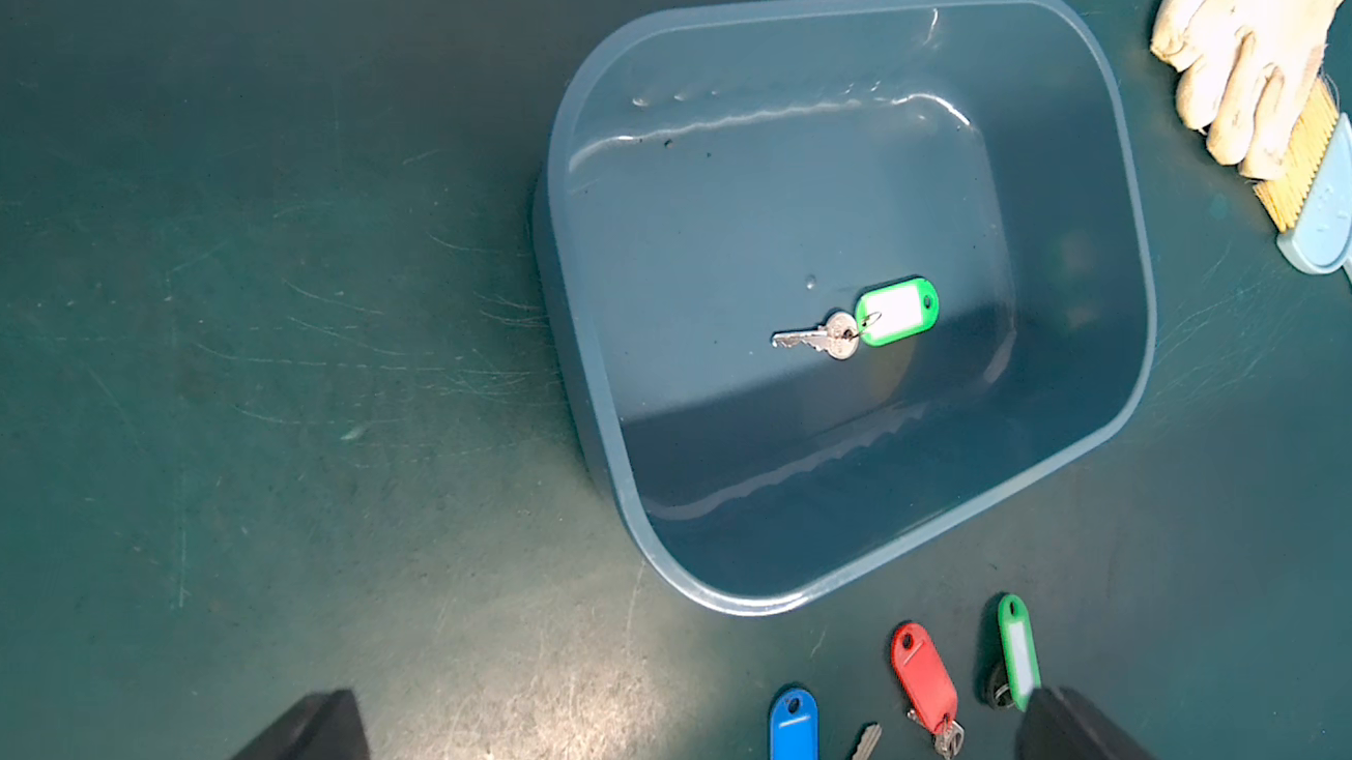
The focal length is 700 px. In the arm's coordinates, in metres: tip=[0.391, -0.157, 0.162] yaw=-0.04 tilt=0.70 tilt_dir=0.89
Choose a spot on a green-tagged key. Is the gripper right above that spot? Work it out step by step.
Green-tagged key: pixel (893, 311)
Going straight down, the gripper lands at: (489, 487)
Error right in the image ~ 0.168 m
Error up in the image ~ 0.057 m
Image right, in the arm's axes = (cos(yaw), sin(yaw)) = (cos(-0.04), sin(-0.04)) = (0.999, -0.040)
Image up, in the arm's axes = (-sin(yaw), cos(yaw)) = (0.040, 0.999)
Move = error right * image right + error up * image up = 0.168 * (0.999, -0.040) + 0.057 * (0.040, 0.999) = (0.170, 0.050) m
Target = tip + move = (0.391, -0.157) + (0.170, 0.050) = (0.561, -0.107) m
Distance to move = sqrt(0.170**2 + 0.050**2) = 0.177 m
Lined up (within 0.02 m)? 0.177 >= 0.02, so no
